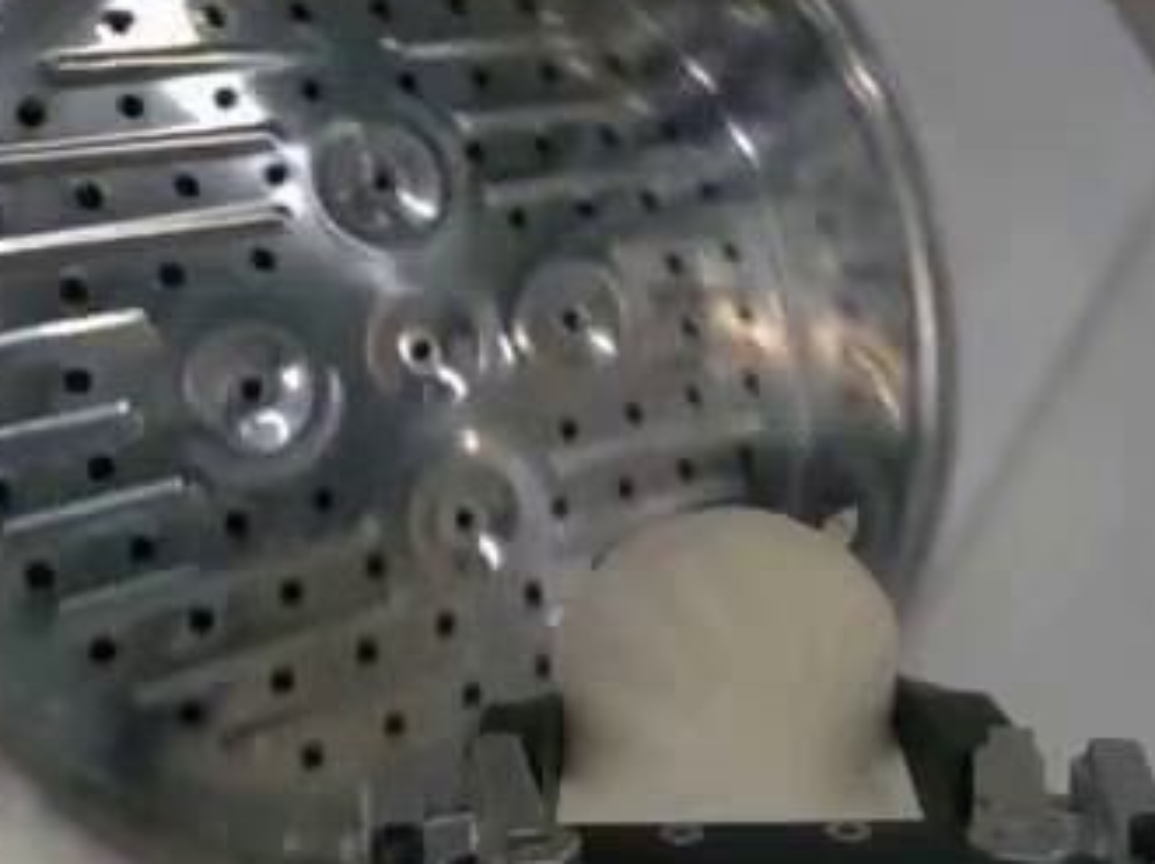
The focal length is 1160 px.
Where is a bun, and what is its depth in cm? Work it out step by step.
Location: (729, 645)
Opposite edges: (561, 664), (897, 664)
Size in the image = 897 − 561 = 336 px
Actual size ≈ 6.6 cm
Depth = focal length × actual size ÷ size in the image = 1160 × 6.6 ÷ 336 = 22.8 cm
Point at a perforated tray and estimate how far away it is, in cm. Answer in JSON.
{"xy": [309, 383], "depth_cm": 32.5}
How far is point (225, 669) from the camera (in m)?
0.310
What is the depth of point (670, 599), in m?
0.224
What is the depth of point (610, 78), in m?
0.378
